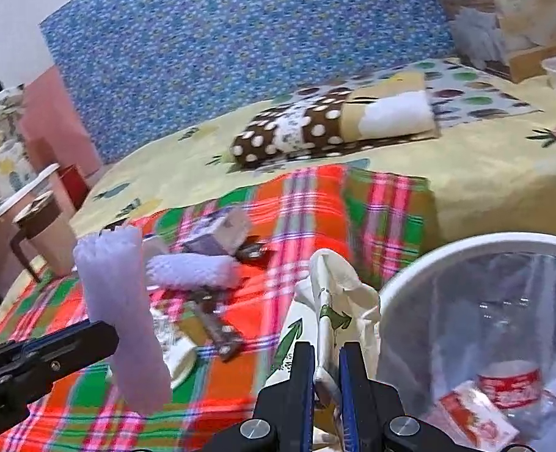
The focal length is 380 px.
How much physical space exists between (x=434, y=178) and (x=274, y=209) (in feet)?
0.95

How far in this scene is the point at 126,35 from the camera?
1355 mm

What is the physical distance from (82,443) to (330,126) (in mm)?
729

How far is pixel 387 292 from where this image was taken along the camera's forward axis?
0.949ft

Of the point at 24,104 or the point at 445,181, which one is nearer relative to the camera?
the point at 445,181

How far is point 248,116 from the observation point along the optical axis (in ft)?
4.43

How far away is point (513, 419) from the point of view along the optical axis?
0.804 feet

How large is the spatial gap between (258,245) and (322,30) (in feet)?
4.04

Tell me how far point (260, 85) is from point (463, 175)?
1.08 m

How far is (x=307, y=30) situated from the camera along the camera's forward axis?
1323 millimetres

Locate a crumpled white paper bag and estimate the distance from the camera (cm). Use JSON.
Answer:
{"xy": [335, 297], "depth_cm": 14.2}

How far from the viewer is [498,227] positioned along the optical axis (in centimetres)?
55.3

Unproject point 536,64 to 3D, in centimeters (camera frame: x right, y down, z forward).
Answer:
(79.9, -54.6, 90.8)

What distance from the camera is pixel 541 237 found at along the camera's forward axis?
27.3cm

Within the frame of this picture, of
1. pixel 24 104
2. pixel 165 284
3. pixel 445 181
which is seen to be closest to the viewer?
pixel 165 284

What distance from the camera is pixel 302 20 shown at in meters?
1.30

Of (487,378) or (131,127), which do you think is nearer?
(487,378)

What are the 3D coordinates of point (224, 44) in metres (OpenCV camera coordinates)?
(-0.227, -0.728, 1.371)
